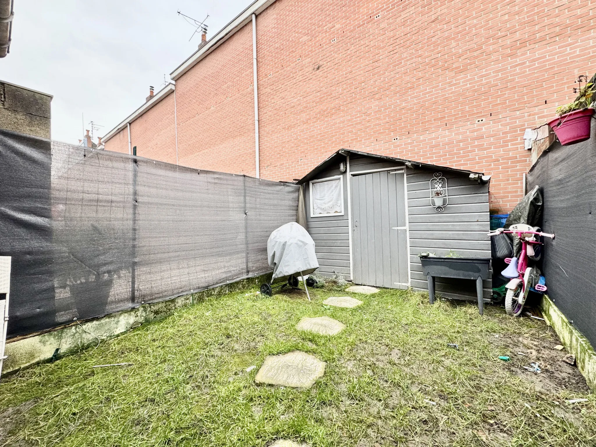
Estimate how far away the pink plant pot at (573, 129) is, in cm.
181.7
